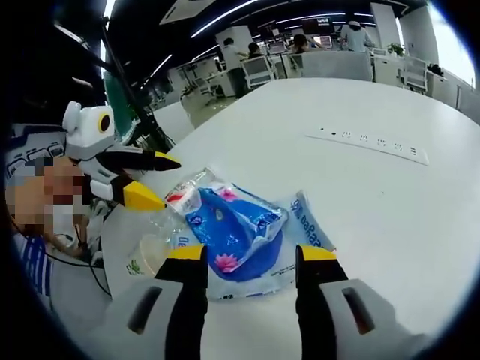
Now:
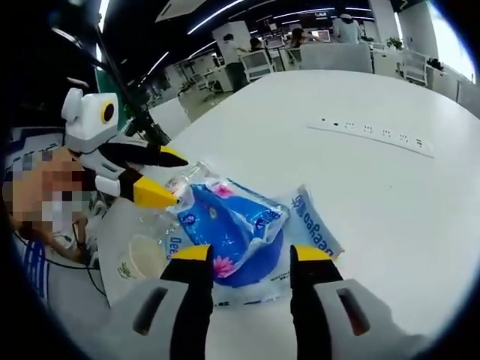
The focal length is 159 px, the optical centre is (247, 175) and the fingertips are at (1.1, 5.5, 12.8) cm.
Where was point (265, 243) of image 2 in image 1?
[267, 241]
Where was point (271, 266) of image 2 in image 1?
[272, 262]
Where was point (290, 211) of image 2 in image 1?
[289, 214]
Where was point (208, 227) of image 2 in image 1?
[215, 228]
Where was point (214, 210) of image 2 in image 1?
[221, 212]
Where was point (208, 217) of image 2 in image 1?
[215, 218]
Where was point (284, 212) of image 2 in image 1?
[284, 215]
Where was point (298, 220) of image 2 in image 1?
[296, 222]
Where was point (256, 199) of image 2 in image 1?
[259, 203]
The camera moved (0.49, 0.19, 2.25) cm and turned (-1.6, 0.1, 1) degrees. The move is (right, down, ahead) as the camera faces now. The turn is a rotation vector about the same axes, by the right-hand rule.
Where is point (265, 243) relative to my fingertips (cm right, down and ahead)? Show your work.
In image 1: (267, 241)
Lens distortion: small
With the camera's turn undone = (267, 241) rotated by (1.6, -0.1, -1) degrees = (268, 235)
Shift in y = 235 - 243 = -8 px, too small to triangulate
Estimated depth ≈ 13.5 cm
Right of the camera ≈ 1.6 cm
Down from the camera ≈ 6.2 cm
Offset = (right, down, depth) - fingertips = (1.6, 6.2, 13.5) - (1.1, 5.5, 12.8) = (0.5, 0.7, 0.7) cm
Would the fingertips close on that exact spot? maybe
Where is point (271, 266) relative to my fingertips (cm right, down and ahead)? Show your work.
In image 1: (272, 262)
Lens distortion: large, but it has little effect on this depth
With the camera's turn undone = (272, 262) rotated by (1.6, -0.1, -1) degrees = (273, 256)
Shift in y = 256 - 266 = -10 px
Pixels from centre = 256 - 175 = 81 px
Depth = (focal length · move down - pixels from centre · move ahead) / shift = (159 · 0.19 - 81 · 2.25) / (-10) = (30.21 - 182.25) / (-10) = -152.04 / (-10) = 15.2 cm
Right of the camera ≈ 2.7 cm
Down from the camera ≈ 10.0 cm
Offset = (right, down, depth) - fingertips = (2.7, 10.0, 15.2) - (1.1, 5.5, 12.8) = (1.6, 4.5, 2.4) cm
Would the fingertips close on that exact spot? no
